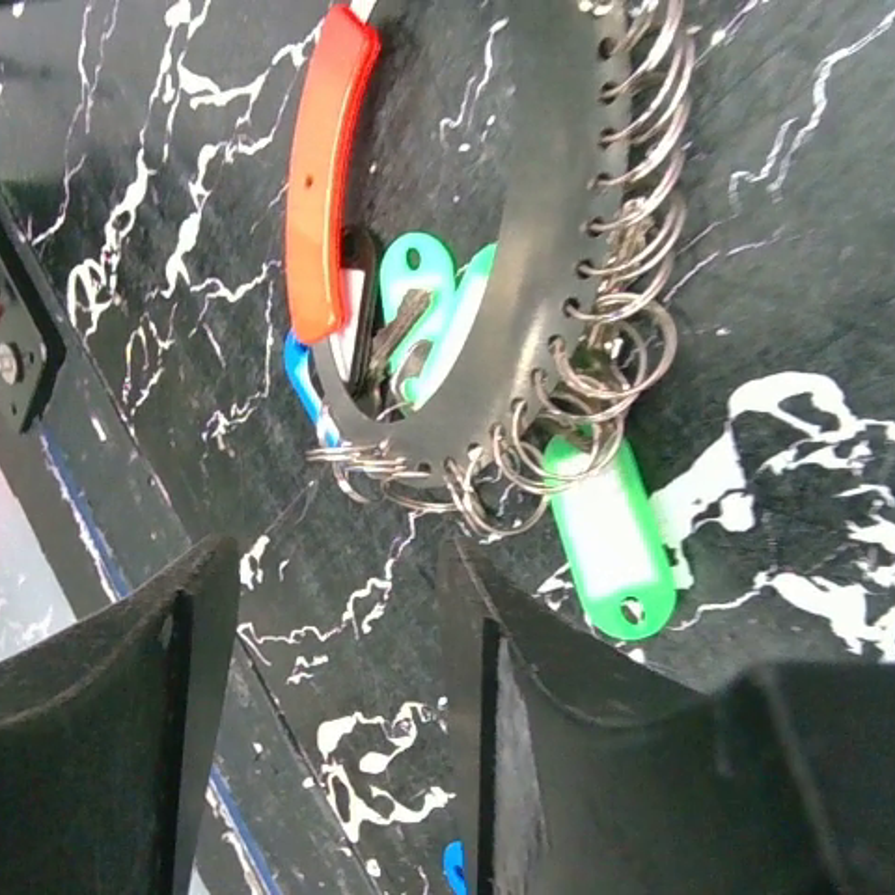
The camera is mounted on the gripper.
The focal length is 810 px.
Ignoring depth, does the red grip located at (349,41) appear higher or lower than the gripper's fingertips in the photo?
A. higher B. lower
A. higher

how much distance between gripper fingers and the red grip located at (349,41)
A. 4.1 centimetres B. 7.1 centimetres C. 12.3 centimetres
C. 12.3 centimetres

